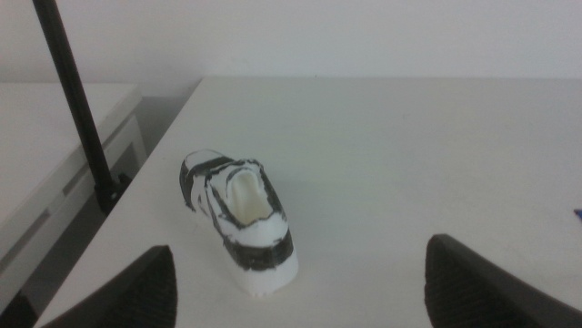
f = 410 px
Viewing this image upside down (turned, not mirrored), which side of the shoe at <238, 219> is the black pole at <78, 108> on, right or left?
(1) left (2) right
2
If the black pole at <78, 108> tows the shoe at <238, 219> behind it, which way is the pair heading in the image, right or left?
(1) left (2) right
1
